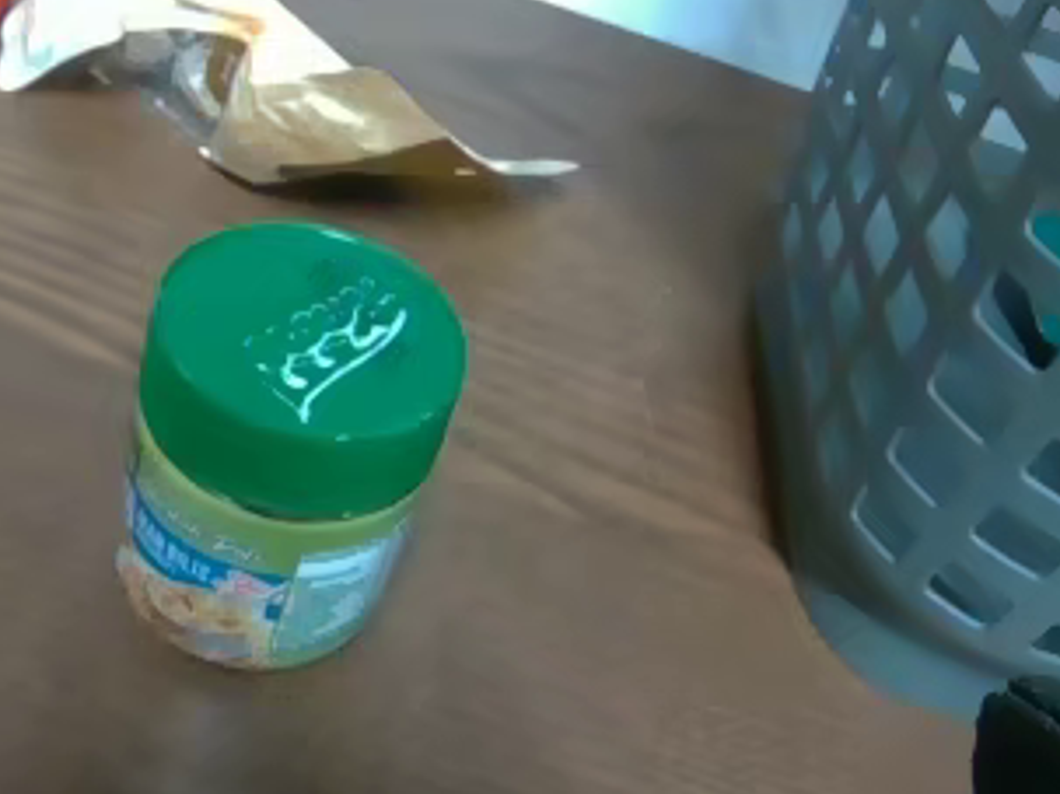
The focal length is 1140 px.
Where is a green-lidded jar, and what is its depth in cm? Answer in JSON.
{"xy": [299, 487], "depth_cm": 21.6}
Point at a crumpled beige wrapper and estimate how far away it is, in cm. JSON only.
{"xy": [225, 47], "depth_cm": 40.4}
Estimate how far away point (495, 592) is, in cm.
30.1
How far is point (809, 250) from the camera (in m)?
0.359
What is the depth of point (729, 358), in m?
0.410
